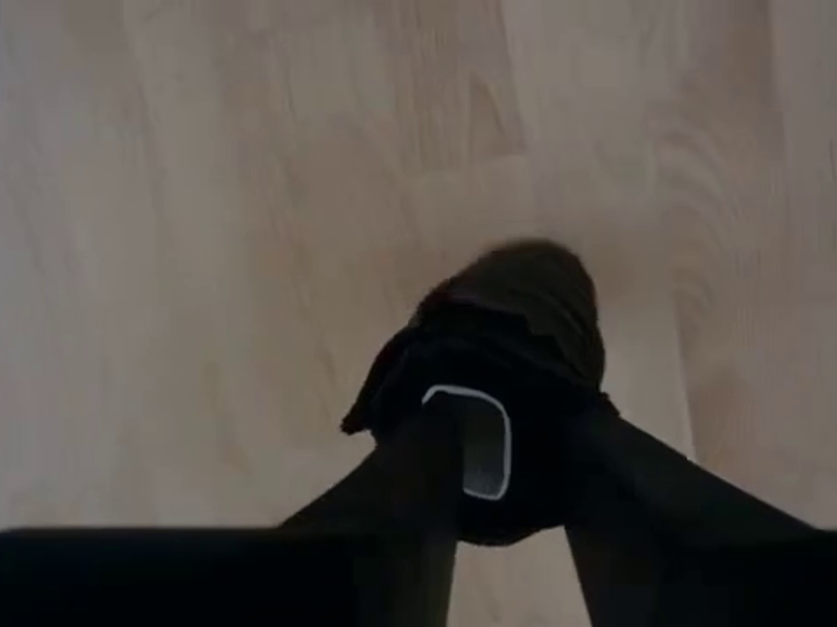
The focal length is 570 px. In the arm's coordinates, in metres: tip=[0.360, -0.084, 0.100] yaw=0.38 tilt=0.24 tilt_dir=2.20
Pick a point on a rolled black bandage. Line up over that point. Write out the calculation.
Rolled black bandage: at (506, 331)
Where the gripper would land: (506, 416)
Gap right in the image ~ 0.000 m
Gap up in the image ~ 0.016 m
Image right, in the arm's axes = (cos(yaw), sin(yaw)) = (cos(0.38), sin(0.38)) = (0.929, 0.371)
Image up, in the arm's axes = (-sin(yaw), cos(yaw)) = (-0.371, 0.929)
Move = gap right * image right + gap up * image up = 0.000 * (0.929, 0.371) + 0.016 * (-0.371, 0.929) = (-0.006, 0.015) m
New position = tip + move = (0.360, -0.084) + (-0.006, 0.015) = (0.354, -0.069) m
Distance to move = sqrt((-0.006)**2 + 0.015**2) = 0.016 m
Lined up before the move (within 0.02 m)? 0.016 < 0.02, so yes
